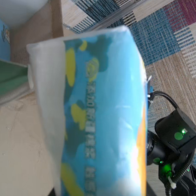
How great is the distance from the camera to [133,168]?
0.065m

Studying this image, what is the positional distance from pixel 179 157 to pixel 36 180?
1.069 ft

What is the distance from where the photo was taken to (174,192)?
11.87 inches

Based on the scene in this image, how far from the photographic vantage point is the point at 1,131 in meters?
0.338

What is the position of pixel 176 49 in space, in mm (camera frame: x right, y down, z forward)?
(341, -197, 611)

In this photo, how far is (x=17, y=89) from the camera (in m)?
0.200

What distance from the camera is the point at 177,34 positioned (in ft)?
1.986

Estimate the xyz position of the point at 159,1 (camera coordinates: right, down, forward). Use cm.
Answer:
(28.3, -41.4, 62.8)

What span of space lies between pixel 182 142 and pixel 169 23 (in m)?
0.533

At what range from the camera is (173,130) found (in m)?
0.289

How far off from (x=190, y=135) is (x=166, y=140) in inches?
1.76

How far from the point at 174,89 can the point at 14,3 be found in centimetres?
61.9

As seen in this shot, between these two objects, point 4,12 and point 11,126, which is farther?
point 11,126

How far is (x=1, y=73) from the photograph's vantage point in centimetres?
16.6

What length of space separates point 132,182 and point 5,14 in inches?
14.95

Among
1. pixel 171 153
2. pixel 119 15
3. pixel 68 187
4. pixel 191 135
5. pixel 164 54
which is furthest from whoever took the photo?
pixel 119 15

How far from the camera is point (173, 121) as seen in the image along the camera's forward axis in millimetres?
290

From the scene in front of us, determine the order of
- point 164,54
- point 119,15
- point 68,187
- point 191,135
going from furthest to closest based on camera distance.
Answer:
point 119,15 > point 164,54 > point 191,135 > point 68,187

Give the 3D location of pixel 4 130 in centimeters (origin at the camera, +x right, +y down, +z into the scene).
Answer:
(-20.6, 6.6, 34.3)

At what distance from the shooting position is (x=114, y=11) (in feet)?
2.432

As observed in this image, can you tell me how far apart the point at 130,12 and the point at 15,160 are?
71.7 cm

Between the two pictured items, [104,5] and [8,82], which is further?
[104,5]

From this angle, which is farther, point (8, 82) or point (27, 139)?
point (27, 139)
